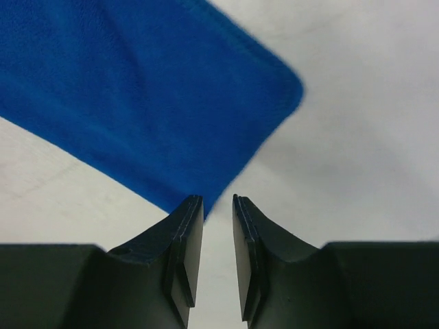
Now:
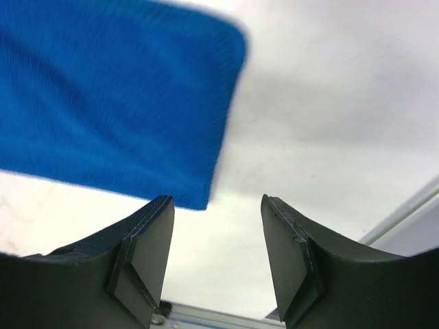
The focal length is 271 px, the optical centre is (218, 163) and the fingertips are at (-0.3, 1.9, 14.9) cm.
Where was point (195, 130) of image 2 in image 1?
[227, 149]
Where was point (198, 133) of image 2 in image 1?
[229, 152]
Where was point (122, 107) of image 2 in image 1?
[175, 107]
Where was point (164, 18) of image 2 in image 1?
[251, 52]
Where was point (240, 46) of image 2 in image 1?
[298, 99]
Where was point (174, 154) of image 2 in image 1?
[198, 164]
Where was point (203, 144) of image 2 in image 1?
[228, 164]
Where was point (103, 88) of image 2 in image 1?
[166, 85]
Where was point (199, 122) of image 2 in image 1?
[234, 144]
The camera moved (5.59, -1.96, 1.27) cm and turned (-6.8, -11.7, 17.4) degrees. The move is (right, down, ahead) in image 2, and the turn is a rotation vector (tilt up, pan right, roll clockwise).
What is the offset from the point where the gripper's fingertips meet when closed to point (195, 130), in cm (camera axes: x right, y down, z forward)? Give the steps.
Match in image 1: (227, 149)
Lens distortion: small
Without the rotation = (227, 149) rotated by (6.8, 11.7, -17.4) degrees = (273, 105)
Disparity in x = 273 - 195 = 78 px
Pixels from centre = 273 - 218 = 55 px
Depth = (focal length · move right - pixels from centre · move ahead) / disparity = (271 · 5.59 - 55 · 1.27) / 78 = (1514.89 - 69.85) / 78 = 1445.04 / 78 = 18.5 cm
Right of the camera = (x - centre x) · depth / focal length = (195 - 218) · 18.5 / 271 = -1.6 cm
Down from the camera = (y - centre y) · depth / focal length = (130 - 163) · 18.5 / 271 = -2.3 cm
Offset = (right, down, depth) - fingertips = (-1.6, -2.3, 18.5) - (-0.3, 1.9, 14.9) = (-1.3, -4.2, 3.6) cm
Would the fingertips close on that exact spot? no
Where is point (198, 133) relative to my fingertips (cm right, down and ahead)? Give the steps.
Match in image 1: (229, 152)
Lens distortion: small
Without the rotation = (229, 152) rotated by (6.8, 11.7, -17.4) degrees = (276, 108)
Disparity in x = 276 - 198 = 78 px
Pixels from centre = 276 - 218 = 58 px
Depth = (focal length · move right - pixels from centre · move ahead) / disparity = (271 · 5.59 - 58 · 1.27) / 78 = (1514.89 - 73.66) / 78 = 1441.23 / 78 = 18.5 cm
Right of the camera = (x - centre x) · depth / focal length = (198 - 218) · 18.5 / 271 = -1.4 cm
Down from the camera = (y - centre y) · depth / focal length = (133 - 163) · 18.5 / 271 = -2.0 cm
Offset = (right, down, depth) - fingertips = (-1.4, -2.0, 18.5) - (-0.3, 1.9, 14.9) = (-1.1, -3.9, 3.6) cm
Would the fingertips close on that exact spot? no
